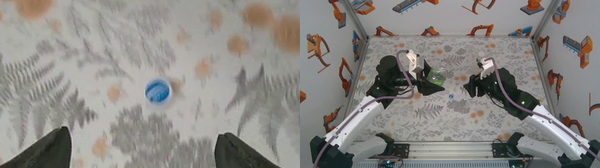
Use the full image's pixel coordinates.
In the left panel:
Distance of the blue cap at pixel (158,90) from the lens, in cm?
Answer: 40.5 centimetres.
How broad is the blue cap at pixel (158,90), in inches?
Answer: 1.1 inches.
